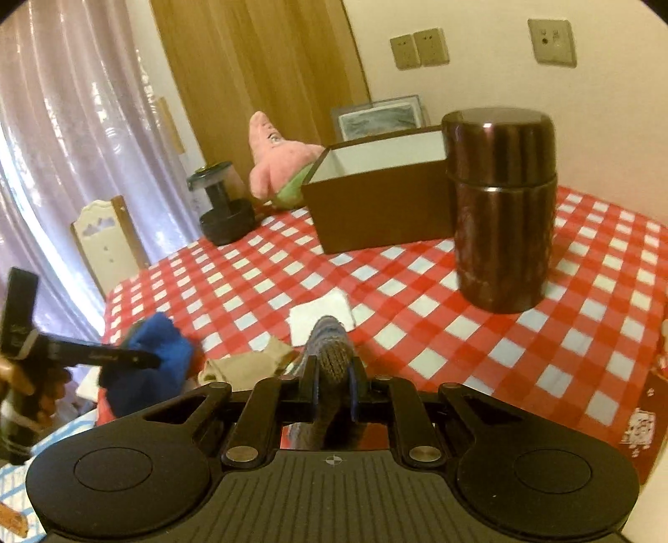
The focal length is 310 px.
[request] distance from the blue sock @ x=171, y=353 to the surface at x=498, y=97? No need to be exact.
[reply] 72 centimetres
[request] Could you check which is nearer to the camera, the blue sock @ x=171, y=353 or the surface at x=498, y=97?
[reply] The blue sock @ x=171, y=353
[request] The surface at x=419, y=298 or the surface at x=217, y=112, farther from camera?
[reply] The surface at x=217, y=112
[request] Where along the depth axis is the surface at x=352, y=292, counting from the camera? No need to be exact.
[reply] 40 centimetres
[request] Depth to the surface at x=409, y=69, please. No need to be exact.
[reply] 62 centimetres
